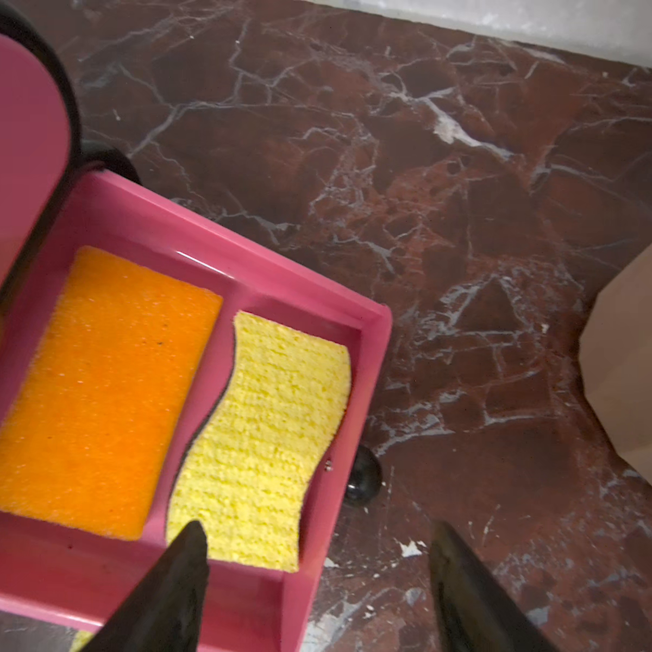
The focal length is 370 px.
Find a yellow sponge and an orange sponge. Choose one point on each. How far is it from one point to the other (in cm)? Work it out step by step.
Yellow sponge: pixel (262, 442), depth ≈ 18.6 cm
Orange sponge: pixel (69, 469), depth ≈ 16.6 cm
Difference in the image plane ≈ 8.5 cm
Depth difference = 18.6 - 16.6 = 2.0 cm
Total distance = sqrt(difference in the image plane^2 + depth difference^2) = sqrt(8.5^2 + 2.0^2) = 8.7 cm
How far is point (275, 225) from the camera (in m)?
0.283
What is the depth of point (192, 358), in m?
0.188
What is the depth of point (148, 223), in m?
0.191
